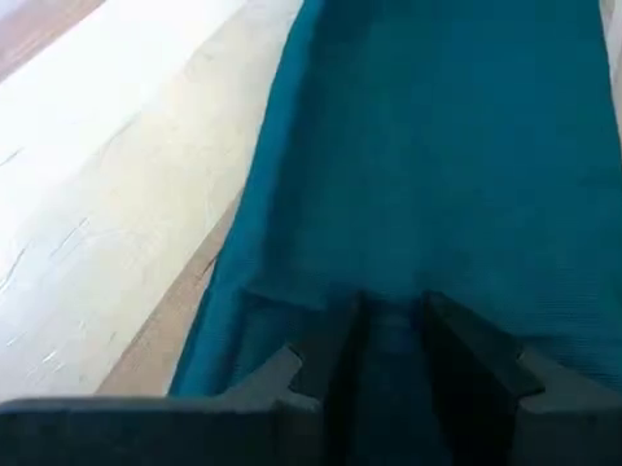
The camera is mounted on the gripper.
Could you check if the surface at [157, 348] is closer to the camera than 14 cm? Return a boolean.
True
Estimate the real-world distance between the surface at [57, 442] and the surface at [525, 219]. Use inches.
~4.6 in
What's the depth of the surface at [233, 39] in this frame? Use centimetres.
~15.7 cm
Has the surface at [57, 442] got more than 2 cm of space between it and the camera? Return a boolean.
True
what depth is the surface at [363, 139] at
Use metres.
~0.132 m
